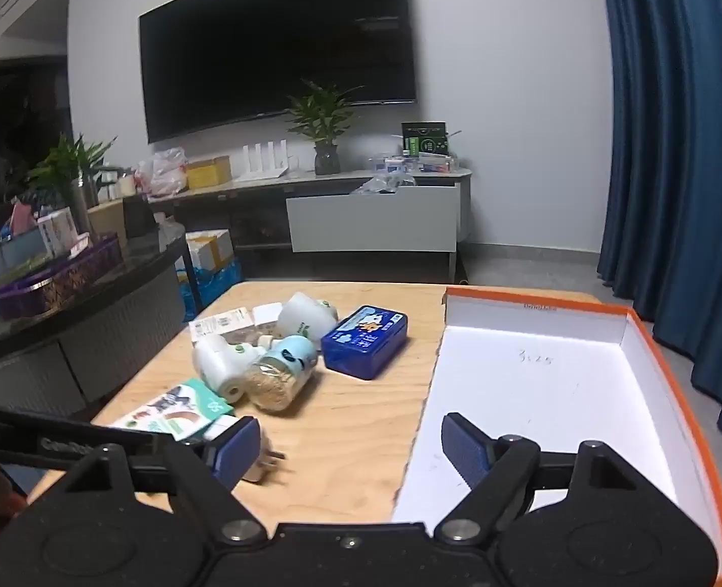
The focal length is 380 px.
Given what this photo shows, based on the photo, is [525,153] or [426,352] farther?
[525,153]

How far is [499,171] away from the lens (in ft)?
5.039

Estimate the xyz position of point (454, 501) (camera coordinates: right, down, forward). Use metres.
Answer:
(0.061, 0.132, 0.211)

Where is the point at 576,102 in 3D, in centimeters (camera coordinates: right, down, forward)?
(93.8, -86.0, 129.9)

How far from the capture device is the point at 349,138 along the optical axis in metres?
1.599

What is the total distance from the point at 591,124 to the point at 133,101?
2291mm

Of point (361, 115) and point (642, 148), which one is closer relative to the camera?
point (642, 148)

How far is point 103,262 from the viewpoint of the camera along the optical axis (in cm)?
52.8

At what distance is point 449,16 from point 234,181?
1.230 metres

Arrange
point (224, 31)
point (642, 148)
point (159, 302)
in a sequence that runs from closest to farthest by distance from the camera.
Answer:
point (159, 302) < point (642, 148) < point (224, 31)

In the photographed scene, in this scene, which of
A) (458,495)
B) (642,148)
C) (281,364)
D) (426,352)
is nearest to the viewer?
(458,495)

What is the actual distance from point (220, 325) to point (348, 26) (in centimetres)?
146.4

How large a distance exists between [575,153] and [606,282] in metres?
0.585

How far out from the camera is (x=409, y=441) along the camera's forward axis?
270mm

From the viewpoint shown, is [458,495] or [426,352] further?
[426,352]

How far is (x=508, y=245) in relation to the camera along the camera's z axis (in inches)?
65.97

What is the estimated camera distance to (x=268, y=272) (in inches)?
65.21

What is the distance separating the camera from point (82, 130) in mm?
1719

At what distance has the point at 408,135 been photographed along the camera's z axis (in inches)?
57.94

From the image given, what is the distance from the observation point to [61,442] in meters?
0.092

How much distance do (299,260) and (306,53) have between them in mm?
964

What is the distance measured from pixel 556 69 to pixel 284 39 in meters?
1.174

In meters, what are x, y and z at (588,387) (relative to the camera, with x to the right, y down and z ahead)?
(0.215, 0.082, 0.300)
